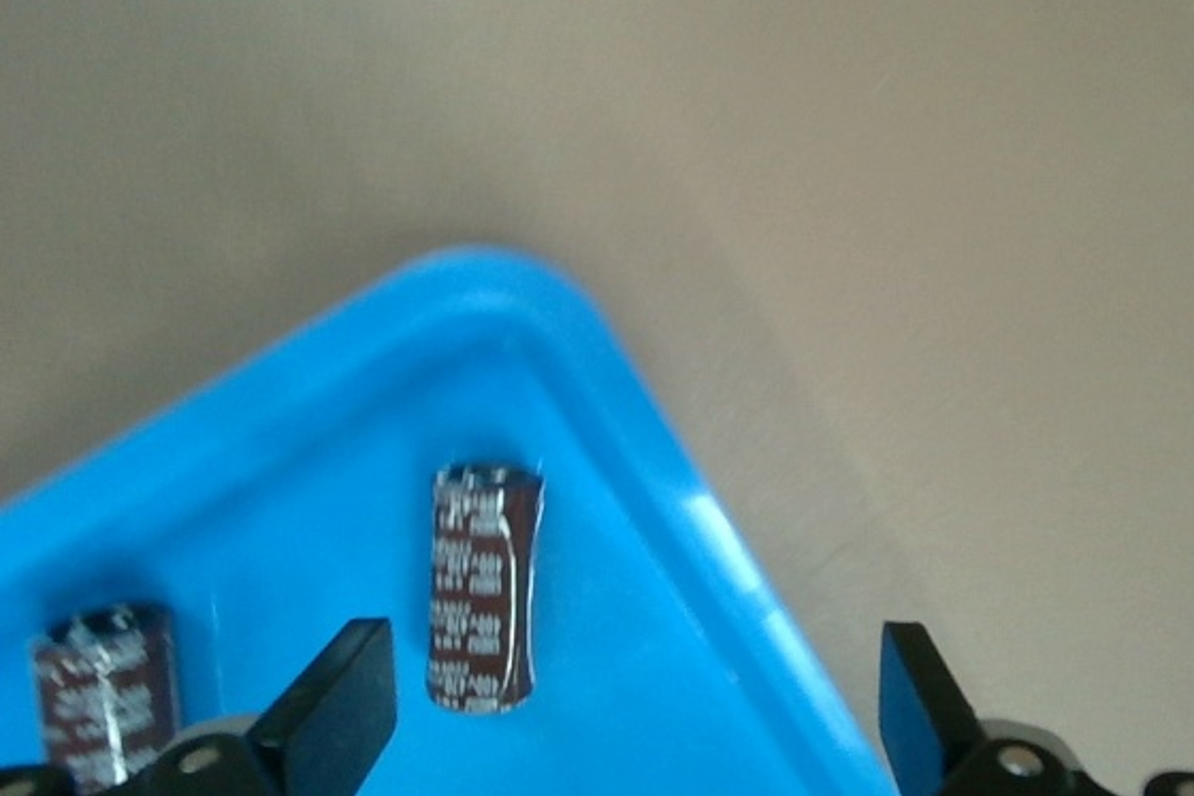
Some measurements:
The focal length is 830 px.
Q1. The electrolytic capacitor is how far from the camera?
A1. 8.5 in

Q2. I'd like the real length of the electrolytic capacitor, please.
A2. 2.6 in

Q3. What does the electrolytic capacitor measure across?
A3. 1.0 in

